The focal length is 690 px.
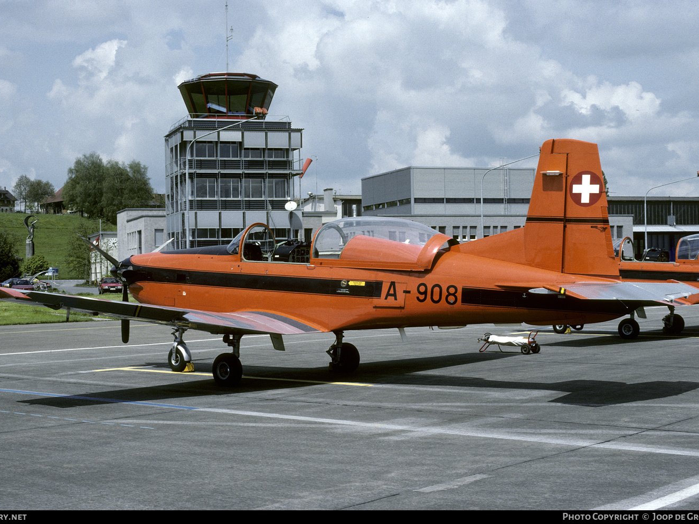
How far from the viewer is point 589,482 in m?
6.18

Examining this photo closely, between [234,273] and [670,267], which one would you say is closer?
[234,273]

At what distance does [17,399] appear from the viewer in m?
11.6

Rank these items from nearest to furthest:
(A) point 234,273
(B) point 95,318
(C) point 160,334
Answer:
(A) point 234,273, (C) point 160,334, (B) point 95,318

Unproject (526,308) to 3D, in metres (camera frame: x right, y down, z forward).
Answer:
(2.83, 0.74, 11.04)

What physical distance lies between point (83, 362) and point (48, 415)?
24.6ft

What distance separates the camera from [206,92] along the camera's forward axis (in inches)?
2399

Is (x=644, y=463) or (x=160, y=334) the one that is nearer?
(x=644, y=463)

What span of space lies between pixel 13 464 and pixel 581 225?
8.83m

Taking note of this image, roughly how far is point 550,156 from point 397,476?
22.6 ft

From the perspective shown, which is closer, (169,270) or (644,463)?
(644,463)

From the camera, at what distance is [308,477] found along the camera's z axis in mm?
6525

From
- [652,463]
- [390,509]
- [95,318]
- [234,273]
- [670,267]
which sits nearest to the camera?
[390,509]

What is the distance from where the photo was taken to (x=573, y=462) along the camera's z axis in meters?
6.94

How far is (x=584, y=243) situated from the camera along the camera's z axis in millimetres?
11229

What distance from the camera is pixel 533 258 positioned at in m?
11.5

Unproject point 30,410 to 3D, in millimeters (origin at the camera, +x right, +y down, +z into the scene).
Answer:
(-4918, 2294, 10512)

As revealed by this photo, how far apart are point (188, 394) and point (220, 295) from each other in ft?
8.13

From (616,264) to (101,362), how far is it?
40.8 feet

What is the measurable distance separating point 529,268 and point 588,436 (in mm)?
3728

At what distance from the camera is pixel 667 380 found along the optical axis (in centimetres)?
1264

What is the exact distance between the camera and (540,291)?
10571 mm

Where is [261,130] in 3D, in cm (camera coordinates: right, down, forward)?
(-862, -1289, 6729)
